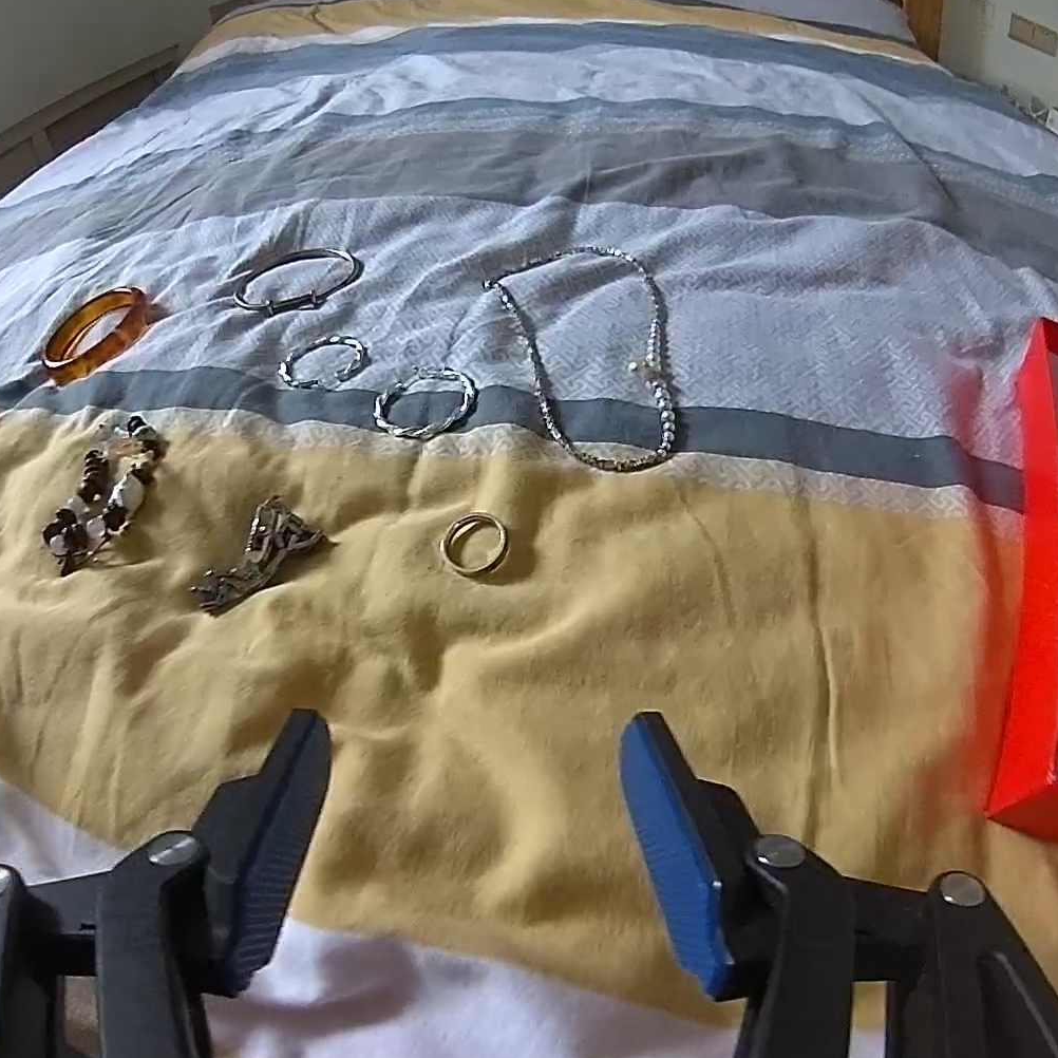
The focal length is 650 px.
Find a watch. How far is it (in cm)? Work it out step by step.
Pixel: (262, 560)
Opposite edges: (194, 597), (301, 518)
Apparent size = sqrt((301 - 194)**2 + (597 - 518)**2) = 133 px
True size ~ 4.6 cm
Distance from the camera = focal length * true size / apparent size = 650 * 4.6 / 133 = 22.5 cm
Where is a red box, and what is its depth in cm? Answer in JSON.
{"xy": [1033, 575], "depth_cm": 15.6}
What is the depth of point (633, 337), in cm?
25.5
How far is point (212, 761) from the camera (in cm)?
16.1
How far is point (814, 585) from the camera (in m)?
0.175
